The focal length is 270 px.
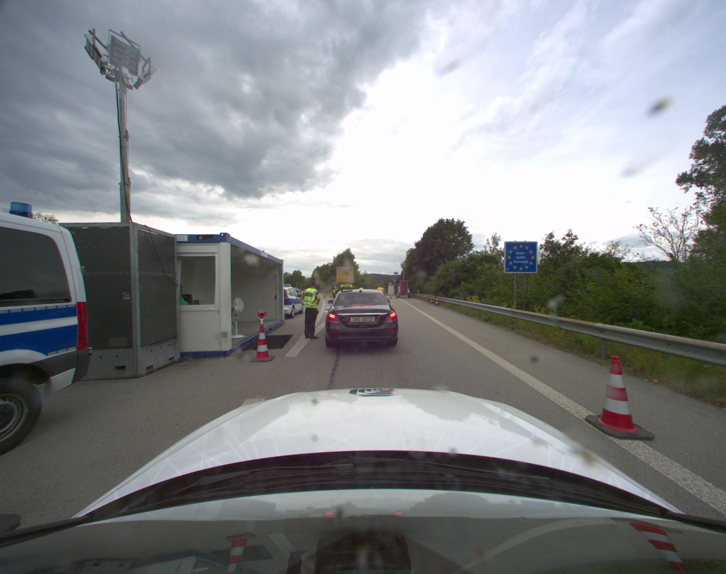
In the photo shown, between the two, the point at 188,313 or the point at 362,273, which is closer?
the point at 188,313

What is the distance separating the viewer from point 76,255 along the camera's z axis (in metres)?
3.32

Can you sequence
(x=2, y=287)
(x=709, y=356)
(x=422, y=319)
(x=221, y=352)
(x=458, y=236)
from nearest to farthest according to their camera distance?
(x=2, y=287)
(x=709, y=356)
(x=221, y=352)
(x=422, y=319)
(x=458, y=236)

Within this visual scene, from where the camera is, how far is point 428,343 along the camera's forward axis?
733cm

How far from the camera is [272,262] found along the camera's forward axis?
12.0 metres

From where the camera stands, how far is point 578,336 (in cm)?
664

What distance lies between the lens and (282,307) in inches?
474

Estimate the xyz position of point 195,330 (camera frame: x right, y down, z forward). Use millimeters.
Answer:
(-3937, 1021, 6189)

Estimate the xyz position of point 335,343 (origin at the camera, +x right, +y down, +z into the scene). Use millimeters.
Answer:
(-739, 1293, 6110)

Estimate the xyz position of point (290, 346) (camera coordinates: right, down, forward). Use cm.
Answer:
(-206, 160, 719)

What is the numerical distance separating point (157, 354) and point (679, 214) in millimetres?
15744

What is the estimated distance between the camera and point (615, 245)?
12220 millimetres

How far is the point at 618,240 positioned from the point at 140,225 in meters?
17.1

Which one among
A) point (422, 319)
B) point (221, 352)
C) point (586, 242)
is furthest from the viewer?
point (586, 242)

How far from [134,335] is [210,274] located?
594 cm

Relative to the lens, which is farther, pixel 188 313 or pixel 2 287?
pixel 188 313

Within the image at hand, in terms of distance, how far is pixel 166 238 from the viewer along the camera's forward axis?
562 centimetres

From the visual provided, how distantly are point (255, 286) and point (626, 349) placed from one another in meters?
12.1

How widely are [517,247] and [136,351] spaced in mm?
14155

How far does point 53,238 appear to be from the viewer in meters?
3.08

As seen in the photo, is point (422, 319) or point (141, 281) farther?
point (422, 319)

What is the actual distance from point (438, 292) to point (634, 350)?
66.6 ft

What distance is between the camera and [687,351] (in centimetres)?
406
